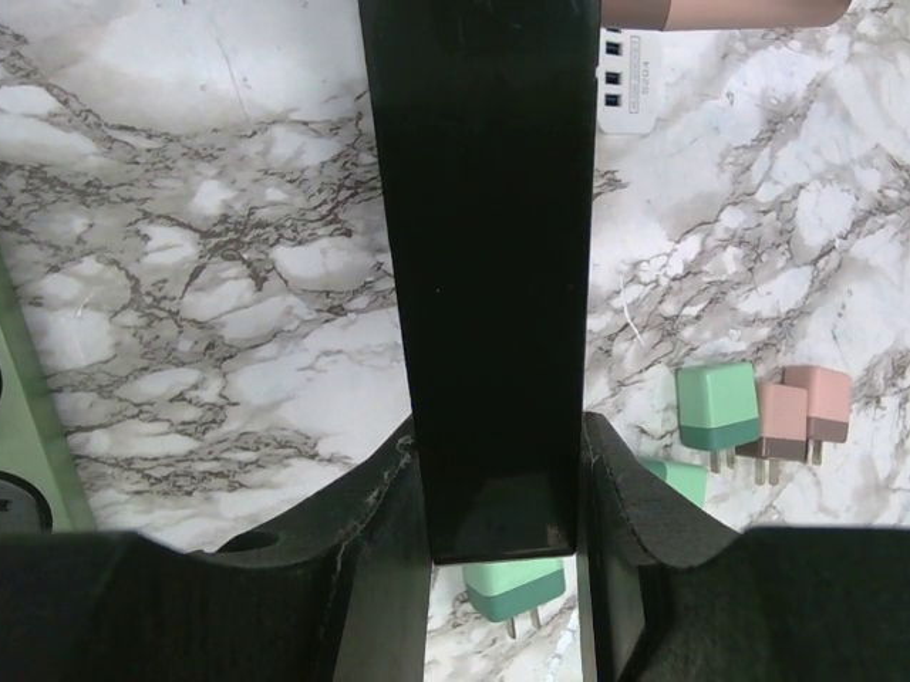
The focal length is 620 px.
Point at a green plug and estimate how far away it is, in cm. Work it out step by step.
Location: (718, 391)
Opposite edges: (713, 365), (721, 450)
Span in the image = sqrt((721 - 713)**2 + (450 - 365)**2) = 85 px
Actual span ~ 4.6 cm
Depth = focal length * actual span / span in the image = 620 * 4.6 / 85 = 33.6 cm
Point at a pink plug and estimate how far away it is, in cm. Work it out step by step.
Location: (826, 382)
Opposite edges: (812, 365), (838, 442)
Span in the image = sqrt((838 - 812)**2 + (442 - 365)**2) = 81 px
Actual span ~ 5.2 cm
Depth = focal length * actual span / span in the image = 620 * 5.2 / 81 = 39.8 cm
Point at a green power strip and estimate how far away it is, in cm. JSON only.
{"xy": [6, 482], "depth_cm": 18.2}
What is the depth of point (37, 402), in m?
0.195
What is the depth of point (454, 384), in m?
0.112
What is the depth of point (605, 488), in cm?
9.8
